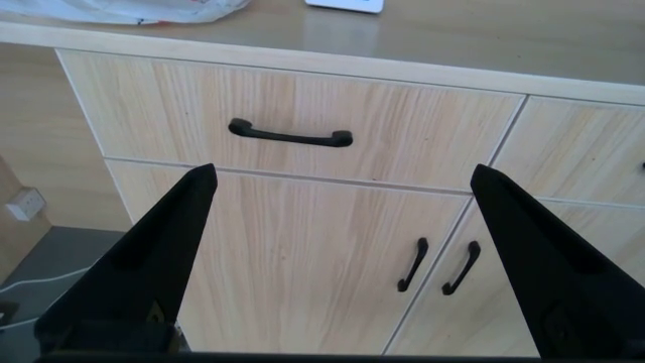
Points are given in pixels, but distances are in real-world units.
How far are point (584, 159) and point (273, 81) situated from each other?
356 millimetres

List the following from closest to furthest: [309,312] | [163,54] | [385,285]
[163,54], [385,285], [309,312]

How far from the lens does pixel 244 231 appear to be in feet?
1.595

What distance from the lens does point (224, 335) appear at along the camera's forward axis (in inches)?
28.44

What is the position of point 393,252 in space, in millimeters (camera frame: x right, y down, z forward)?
(103, 96, 505)

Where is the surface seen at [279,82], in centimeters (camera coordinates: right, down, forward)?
(-4.5, -10.4, 33.0)

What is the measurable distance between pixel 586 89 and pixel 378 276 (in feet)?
1.211

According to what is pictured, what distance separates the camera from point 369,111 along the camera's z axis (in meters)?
0.348

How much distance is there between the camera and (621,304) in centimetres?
7.1

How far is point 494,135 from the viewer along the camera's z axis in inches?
14.30

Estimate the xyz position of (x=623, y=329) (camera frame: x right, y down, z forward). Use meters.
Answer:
(0.058, 0.027, 0.066)

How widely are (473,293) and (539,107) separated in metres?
0.357

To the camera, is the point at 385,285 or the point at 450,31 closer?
the point at 450,31

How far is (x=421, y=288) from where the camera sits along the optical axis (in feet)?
1.875

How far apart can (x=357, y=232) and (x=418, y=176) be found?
0.125m

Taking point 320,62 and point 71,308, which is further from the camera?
point 320,62

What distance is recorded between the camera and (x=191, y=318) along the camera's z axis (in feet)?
2.218

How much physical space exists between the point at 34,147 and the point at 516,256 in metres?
1.318

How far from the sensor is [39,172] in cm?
108.0

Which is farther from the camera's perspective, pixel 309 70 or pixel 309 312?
pixel 309 312

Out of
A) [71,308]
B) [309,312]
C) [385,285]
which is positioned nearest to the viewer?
[71,308]

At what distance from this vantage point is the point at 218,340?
0.744m

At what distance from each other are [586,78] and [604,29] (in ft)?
0.716
